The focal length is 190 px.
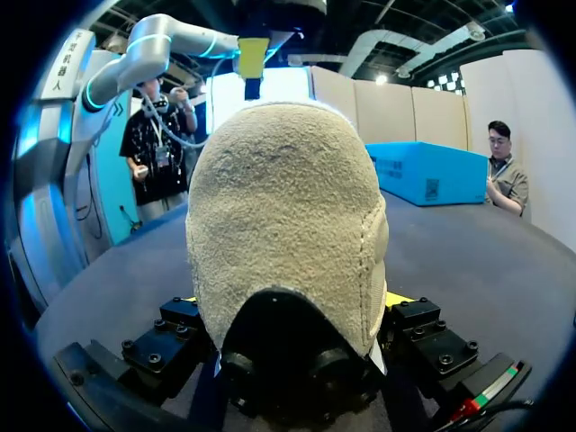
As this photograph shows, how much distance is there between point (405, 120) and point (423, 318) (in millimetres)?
2661

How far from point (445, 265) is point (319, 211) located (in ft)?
0.637

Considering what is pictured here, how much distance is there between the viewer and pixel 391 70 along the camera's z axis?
2.405 m

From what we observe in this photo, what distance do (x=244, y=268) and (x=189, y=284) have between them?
0.156 m

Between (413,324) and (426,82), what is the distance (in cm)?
396.6

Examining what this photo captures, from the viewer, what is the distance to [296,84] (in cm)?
151.6

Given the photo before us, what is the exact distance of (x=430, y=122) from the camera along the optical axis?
1.837 meters

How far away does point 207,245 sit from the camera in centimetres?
5.2

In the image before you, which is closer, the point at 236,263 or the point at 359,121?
the point at 236,263

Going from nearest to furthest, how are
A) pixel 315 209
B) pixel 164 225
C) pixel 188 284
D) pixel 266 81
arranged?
pixel 315 209, pixel 188 284, pixel 164 225, pixel 266 81

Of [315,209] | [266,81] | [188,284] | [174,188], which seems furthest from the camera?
[266,81]

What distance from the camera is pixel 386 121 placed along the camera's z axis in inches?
78.38

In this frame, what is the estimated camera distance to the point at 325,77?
1616 millimetres

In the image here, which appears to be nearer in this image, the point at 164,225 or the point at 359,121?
the point at 164,225

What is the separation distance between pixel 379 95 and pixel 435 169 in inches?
89.54

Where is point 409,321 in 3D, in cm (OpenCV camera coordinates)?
(4.5, 4.1, 6.1)

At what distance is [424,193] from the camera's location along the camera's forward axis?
34.8 cm

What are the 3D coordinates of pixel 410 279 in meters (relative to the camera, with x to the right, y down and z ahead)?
(0.103, 0.054, 0.151)

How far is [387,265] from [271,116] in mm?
179

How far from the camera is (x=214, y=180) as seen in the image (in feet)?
0.166

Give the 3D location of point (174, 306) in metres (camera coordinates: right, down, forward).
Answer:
(-0.060, 0.040, 0.068)

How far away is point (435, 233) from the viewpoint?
0.759ft
